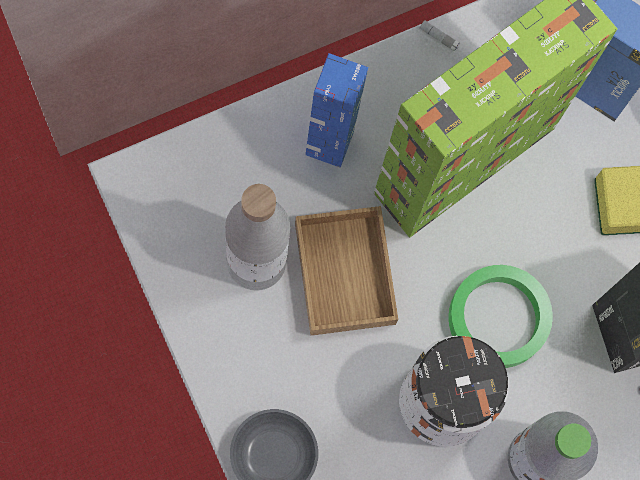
Does the box @ x=489, y=109 appear closer to the camera than the spot at x=283, y=450 in this picture?
yes

depth of the jar @ x=453, y=391
Give it in feet. Just the number.
4.5

Would you say the spot at x=540, y=454 lies more than 6 ft from where the camera is?
no

Say the depth of the spot at x=616, y=233. Give it in feet. Just the number.
5.1

